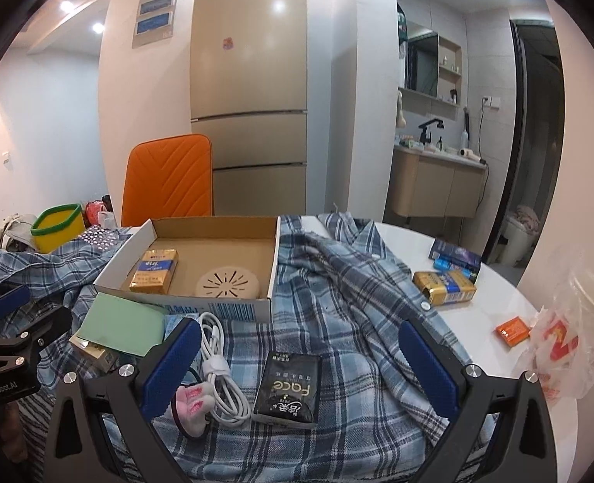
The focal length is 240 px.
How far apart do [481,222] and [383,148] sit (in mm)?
1111

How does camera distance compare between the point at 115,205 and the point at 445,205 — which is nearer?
the point at 445,205

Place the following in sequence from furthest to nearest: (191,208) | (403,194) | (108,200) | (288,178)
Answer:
1. (108,200)
2. (403,194)
3. (288,178)
4. (191,208)

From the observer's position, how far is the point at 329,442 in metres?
0.126

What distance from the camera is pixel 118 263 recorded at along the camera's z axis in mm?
275

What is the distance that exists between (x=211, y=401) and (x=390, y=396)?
0.481 feet

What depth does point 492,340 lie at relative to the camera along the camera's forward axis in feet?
0.652

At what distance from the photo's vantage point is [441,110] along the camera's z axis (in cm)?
140.5

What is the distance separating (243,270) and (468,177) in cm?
160.0

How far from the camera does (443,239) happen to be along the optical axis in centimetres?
194.9

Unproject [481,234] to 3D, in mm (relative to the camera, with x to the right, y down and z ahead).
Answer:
(1466, -75, 1469)

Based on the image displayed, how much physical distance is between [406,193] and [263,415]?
138.2cm

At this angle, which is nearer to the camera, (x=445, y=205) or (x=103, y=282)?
(x=103, y=282)

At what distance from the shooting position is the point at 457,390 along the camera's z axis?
0.165ft

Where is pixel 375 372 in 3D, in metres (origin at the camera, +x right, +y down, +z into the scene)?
(0.069, 0.114, 0.177)

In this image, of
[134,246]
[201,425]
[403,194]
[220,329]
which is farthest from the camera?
[403,194]

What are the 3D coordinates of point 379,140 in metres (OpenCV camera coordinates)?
(0.425, -0.527, 1.099)

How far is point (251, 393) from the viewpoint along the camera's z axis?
17.0cm

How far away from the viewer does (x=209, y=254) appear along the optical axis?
0.348 m

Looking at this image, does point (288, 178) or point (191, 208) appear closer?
point (191, 208)

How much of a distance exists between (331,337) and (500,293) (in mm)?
301

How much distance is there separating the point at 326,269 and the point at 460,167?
1.431 m

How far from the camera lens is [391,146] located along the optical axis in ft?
3.676
